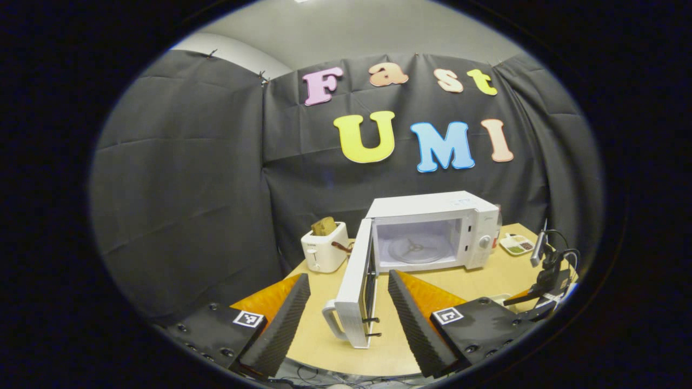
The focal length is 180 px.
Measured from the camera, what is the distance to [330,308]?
0.222 m

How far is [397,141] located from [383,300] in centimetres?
87.8

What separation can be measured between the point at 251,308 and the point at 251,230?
0.907m

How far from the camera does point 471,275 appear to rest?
42.0cm

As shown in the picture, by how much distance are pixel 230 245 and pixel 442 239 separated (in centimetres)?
100.3

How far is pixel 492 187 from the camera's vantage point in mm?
776

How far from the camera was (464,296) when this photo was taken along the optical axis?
0.340m

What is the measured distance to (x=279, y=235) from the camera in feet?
3.445

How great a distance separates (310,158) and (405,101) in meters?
0.706

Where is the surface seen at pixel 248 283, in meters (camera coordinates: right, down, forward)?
(-0.547, 0.543, 0.740)

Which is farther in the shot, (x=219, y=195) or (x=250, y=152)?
(x=250, y=152)

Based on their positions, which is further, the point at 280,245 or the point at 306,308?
the point at 280,245

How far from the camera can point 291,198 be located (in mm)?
1002

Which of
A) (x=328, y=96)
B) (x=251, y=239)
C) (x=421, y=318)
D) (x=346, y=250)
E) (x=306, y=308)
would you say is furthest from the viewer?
(x=328, y=96)

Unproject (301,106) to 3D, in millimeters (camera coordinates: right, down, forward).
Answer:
(-294, -682, 956)

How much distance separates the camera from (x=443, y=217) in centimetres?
45.5

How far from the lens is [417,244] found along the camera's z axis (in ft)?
2.117
